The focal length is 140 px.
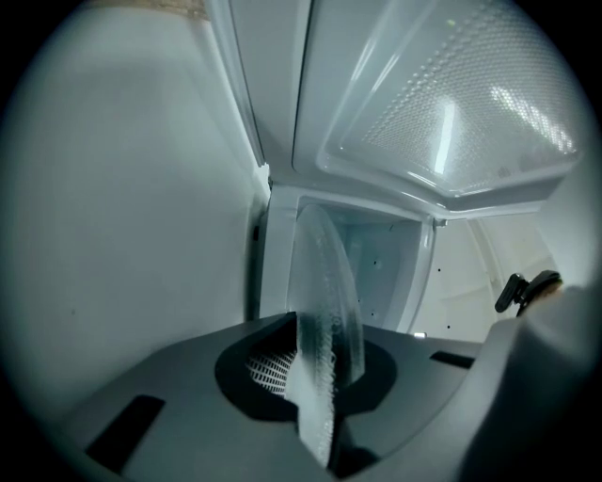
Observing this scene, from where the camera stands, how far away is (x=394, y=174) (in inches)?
3.81

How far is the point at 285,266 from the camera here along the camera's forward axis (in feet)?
0.45

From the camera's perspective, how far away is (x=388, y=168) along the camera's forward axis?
9.2 centimetres

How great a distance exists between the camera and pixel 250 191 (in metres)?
0.13

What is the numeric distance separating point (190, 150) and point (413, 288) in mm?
262

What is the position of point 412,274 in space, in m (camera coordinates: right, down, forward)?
(0.155, 0.047, 0.168)

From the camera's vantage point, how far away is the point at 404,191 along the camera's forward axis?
0.349 feet

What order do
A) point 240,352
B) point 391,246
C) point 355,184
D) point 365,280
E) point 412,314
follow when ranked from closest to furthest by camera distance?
point 240,352
point 355,184
point 412,314
point 391,246
point 365,280

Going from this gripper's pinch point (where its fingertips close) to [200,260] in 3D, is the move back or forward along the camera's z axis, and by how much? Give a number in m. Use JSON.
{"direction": "back", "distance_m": 0.037}

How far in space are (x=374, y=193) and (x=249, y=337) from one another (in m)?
0.15

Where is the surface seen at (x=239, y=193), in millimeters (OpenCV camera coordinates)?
(-53, -40, 111)

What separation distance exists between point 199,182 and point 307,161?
0.07 meters

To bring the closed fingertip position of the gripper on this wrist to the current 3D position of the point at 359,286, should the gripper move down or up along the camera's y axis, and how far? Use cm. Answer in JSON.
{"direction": "down", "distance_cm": 6.3}

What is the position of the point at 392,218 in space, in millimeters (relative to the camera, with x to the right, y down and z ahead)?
(137, -34, 193)

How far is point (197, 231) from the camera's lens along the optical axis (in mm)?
66

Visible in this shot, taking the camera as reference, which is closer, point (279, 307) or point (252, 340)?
point (252, 340)

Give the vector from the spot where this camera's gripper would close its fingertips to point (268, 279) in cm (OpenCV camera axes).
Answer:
(-4.1, -1.6, 2.5)

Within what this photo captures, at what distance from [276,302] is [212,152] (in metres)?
0.13

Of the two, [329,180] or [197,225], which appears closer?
[197,225]

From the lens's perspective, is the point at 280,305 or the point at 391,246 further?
the point at 391,246

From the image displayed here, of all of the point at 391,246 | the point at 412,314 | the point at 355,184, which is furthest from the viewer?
the point at 391,246

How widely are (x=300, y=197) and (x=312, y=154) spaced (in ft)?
0.18

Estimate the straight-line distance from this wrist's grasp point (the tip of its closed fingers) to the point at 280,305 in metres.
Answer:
0.04

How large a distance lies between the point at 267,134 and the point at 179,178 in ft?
0.16

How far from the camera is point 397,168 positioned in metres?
0.09

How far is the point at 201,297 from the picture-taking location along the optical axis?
74 mm

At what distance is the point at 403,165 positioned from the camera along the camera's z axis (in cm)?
8.5
